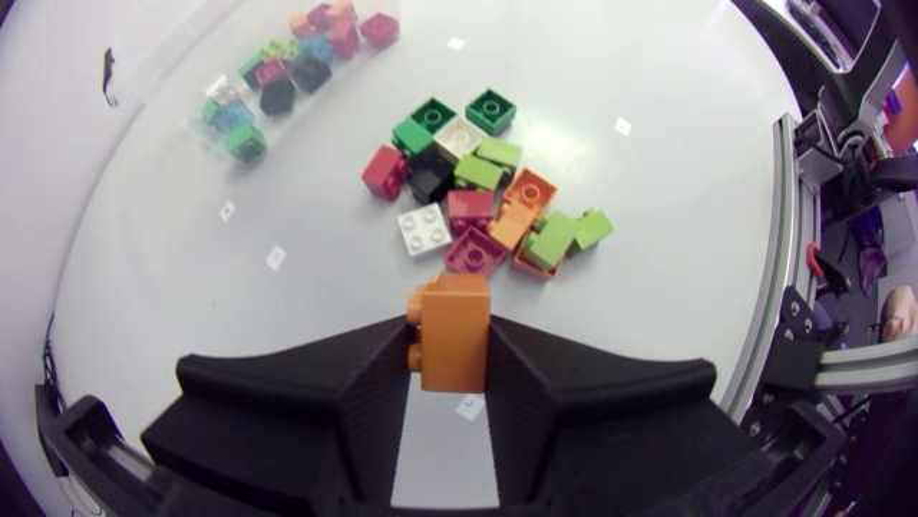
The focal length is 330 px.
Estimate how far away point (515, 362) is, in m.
0.063
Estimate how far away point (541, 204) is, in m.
0.238
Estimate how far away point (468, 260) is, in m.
0.222
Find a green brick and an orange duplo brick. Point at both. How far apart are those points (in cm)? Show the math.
Green brick: at (550, 239), depth ≈ 19.0 cm
Orange duplo brick: at (508, 229), depth ≈ 21.6 cm
Gap across the image ≈ 2.2 cm
Depth gap = 21.6 - 19.0 = 2.6 cm
Distance = √(gap across the image² + depth gap²) = √(2.2² + 2.6²) = 3.4 cm
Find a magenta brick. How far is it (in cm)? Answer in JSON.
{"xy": [476, 253], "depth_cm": 22.7}
